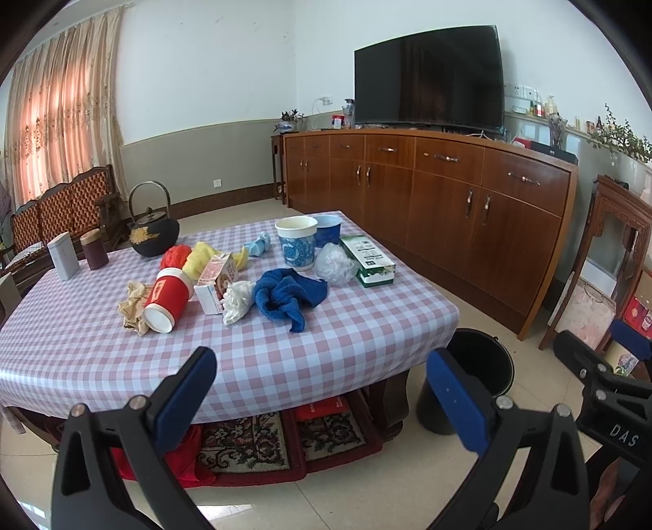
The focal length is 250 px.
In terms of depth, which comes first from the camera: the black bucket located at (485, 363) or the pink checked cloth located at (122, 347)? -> the pink checked cloth
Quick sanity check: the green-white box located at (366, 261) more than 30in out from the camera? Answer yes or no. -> no
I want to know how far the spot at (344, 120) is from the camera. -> 71.1in
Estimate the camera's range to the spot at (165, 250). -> 21.8in
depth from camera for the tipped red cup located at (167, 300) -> 11.9in
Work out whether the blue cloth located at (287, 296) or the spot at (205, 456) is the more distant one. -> the spot at (205, 456)
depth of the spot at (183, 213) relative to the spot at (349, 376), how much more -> 83.3in
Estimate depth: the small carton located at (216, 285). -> 13.2in
